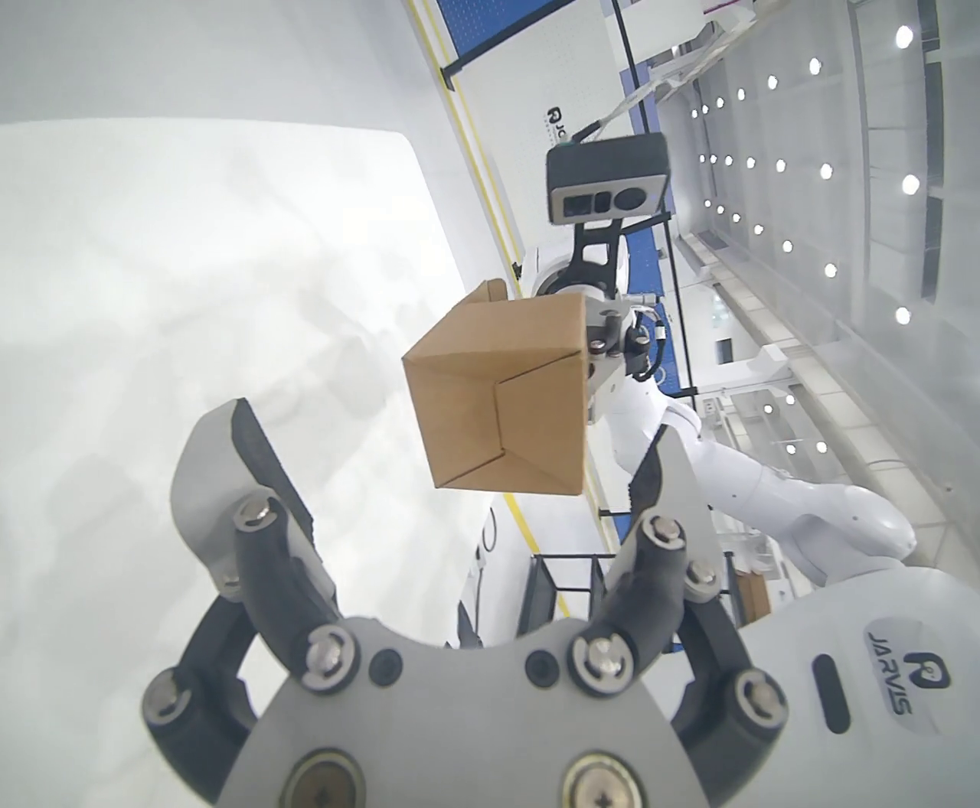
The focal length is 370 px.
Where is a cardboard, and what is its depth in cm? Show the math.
Position in the image: (498, 377)
Endpoints: (408, 382), (587, 389)
Size in pixels = sqrt((587 - 408)**2 + (389 - 382)**2) = 179 px
True size ~ 7.9 cm
Depth = focal length * true size / size in pixels = 370 * 7.9 / 179 = 16.3 cm
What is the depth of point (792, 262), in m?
4.86
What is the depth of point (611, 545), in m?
3.80
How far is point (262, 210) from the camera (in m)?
0.32
